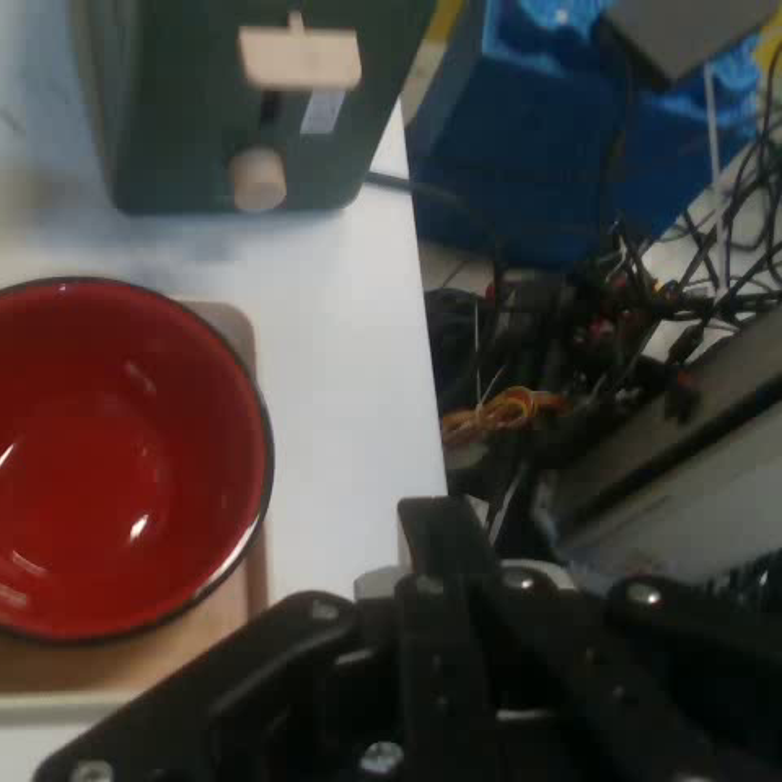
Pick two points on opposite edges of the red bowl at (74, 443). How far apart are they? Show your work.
Actual size ~ 15.0 cm
Edges: (74, 279), (74, 639)
Size in pixels = 639 - 279 = 360 px
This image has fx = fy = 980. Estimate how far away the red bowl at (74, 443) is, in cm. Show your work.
Depth = focal length * actual size / size in pixels = 980 * 15.0 / 360 = 40.8 cm
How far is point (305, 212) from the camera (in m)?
0.55
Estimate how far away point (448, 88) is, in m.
1.10
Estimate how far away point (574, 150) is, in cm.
108.3
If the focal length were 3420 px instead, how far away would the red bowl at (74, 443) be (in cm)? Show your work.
Depth = focal length * actual size / size in pixels = 3420 * 15.0 / 360 = 142.5 cm
